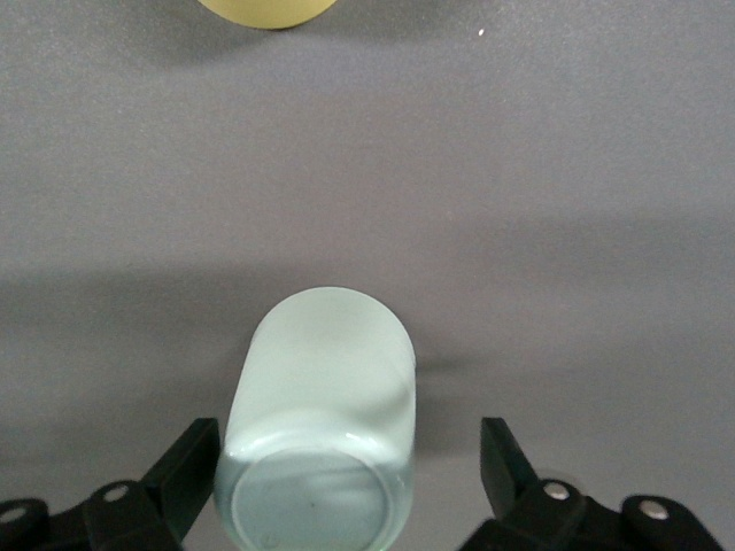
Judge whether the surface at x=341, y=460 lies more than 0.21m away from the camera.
no
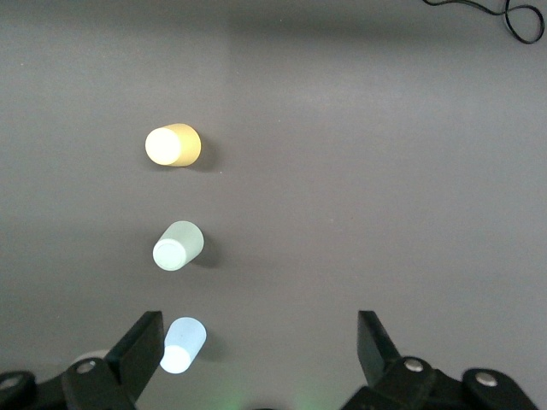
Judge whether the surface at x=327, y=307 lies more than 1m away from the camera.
no
